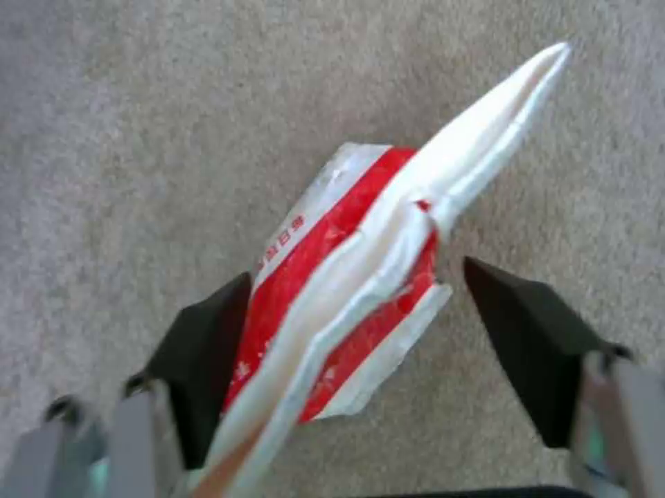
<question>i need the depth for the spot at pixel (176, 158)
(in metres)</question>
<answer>0.183 meters</answer>
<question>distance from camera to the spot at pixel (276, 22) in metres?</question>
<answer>0.192 meters</answer>
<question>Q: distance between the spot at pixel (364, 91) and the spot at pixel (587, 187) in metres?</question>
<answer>0.128 meters</answer>
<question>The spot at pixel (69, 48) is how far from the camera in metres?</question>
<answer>0.188 meters</answer>
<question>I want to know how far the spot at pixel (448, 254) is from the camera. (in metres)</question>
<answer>0.180 meters</answer>
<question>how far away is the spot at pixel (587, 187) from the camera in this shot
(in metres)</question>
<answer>0.185 meters</answer>
